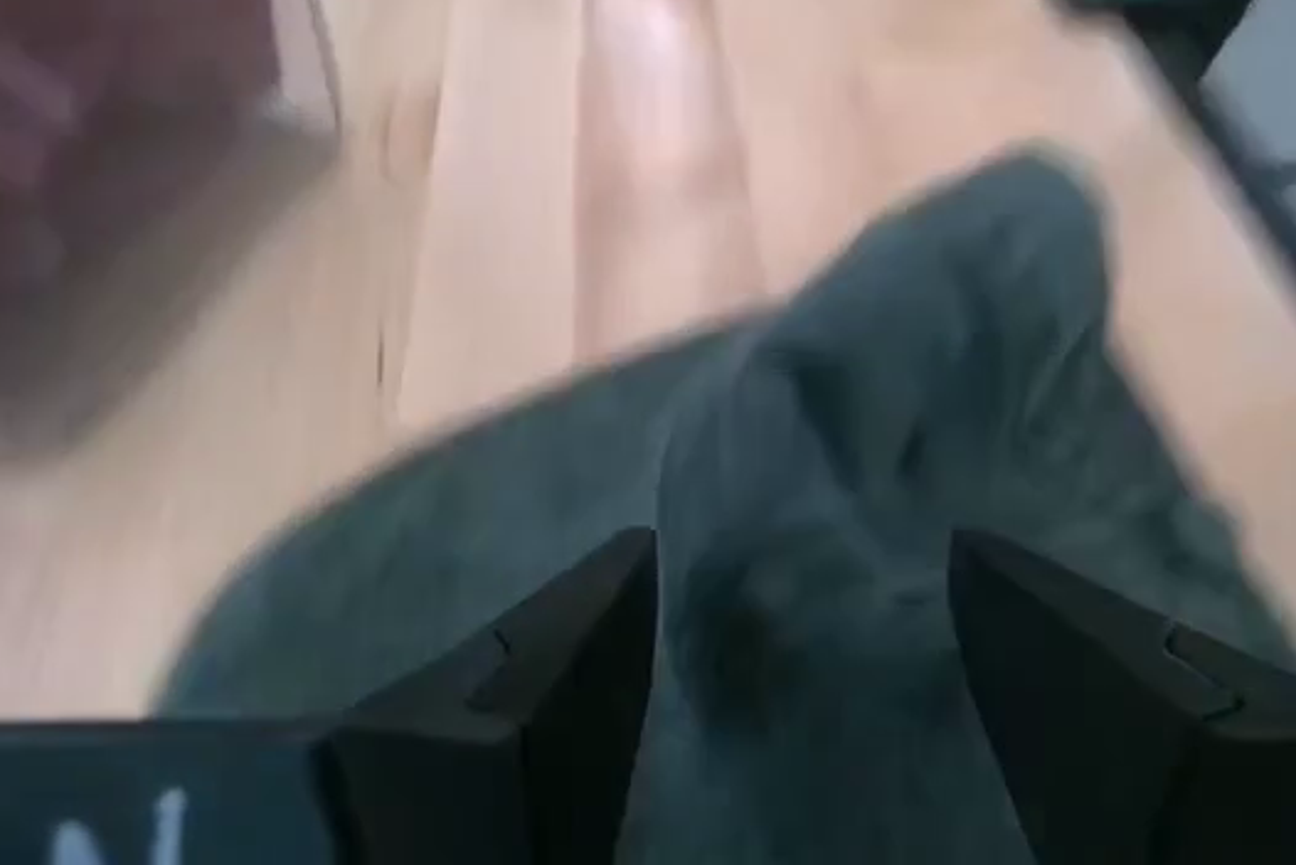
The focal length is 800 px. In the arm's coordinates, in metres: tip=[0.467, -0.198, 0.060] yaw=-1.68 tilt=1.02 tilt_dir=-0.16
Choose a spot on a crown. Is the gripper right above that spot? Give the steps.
Crown: at (801, 471)
Spot straight below the gripper: (774, 685)
Error right in the image ≈ 0.006 m
Error up in the image ≈ 0.042 m
Image right, in the arm's axes = (cos(yaw), sin(yaw)) = (cos(-1.68), sin(-1.68)) = (-0.109, -0.994)
Image up, in the arm's axes = (-sin(yaw), cos(yaw)) = (0.994, -0.109)
Move = error right * image right + error up * image up = 0.006 * (-0.109, -0.994) + 0.042 * (0.994, -0.109) = (0.041, -0.011) m
Target = tip + move = (0.467, -0.198) + (0.041, -0.011) = (0.508, -0.209) m
Length of the move = sqrt(0.041^2 + (-0.011)^2) = 0.042 m
Lined up (within 0.02 m)? 0.042 >= 0.02, so no
